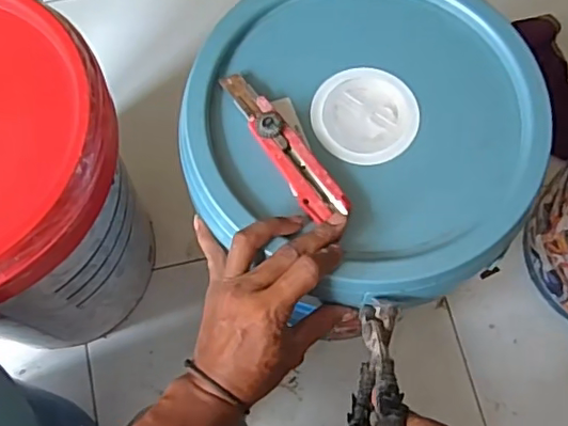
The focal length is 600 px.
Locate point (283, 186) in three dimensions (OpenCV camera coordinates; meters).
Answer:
(-0.001, -0.020, 0.494)

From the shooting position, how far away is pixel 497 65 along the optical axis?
0.534 metres

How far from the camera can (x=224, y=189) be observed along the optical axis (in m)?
0.484

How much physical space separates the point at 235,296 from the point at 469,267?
0.614 feet

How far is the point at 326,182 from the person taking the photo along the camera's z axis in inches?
19.09

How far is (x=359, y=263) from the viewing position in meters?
0.467

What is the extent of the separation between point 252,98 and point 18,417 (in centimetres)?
32.1

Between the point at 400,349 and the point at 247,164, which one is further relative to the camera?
the point at 400,349

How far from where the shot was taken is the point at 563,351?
0.794 metres

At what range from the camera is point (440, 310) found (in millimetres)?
823

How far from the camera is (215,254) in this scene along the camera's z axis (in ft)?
1.632

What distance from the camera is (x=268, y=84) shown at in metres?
0.531

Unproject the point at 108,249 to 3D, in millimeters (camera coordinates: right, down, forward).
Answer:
(-190, 41, 637)

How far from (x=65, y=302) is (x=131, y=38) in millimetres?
511

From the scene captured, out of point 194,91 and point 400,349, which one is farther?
point 400,349

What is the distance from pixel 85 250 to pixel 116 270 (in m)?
0.104

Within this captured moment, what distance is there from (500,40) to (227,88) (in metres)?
0.239

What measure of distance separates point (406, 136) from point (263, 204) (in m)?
0.136

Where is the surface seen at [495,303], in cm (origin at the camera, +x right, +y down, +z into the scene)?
(29.1, 12.8, 82.6)

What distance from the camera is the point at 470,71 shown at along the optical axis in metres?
0.537
